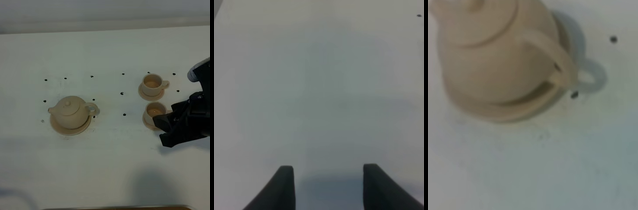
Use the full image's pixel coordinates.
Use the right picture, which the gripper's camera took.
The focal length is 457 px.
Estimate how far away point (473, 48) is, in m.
0.308
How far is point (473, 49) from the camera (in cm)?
30.9
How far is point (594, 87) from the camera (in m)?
0.363
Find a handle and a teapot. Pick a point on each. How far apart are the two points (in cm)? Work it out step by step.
Handle: pixel (553, 55), depth ≈ 30.6 cm
Teapot: pixel (489, 43), depth ≈ 30.5 cm
Difference across the image ≈ 4.3 cm
Depth difference = 30.6 − 30.5 = 0.1 cm
Distance = √(difference across the image² + depth difference²) = √(4.3² + 0.1²) = 4.3 cm
